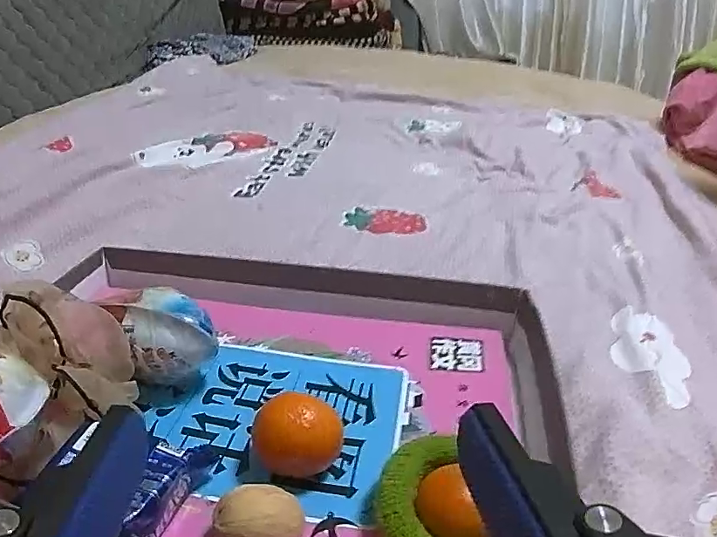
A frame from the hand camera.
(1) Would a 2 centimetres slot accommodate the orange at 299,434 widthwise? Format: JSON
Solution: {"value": false}
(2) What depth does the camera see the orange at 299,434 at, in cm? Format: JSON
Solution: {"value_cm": 21.3}
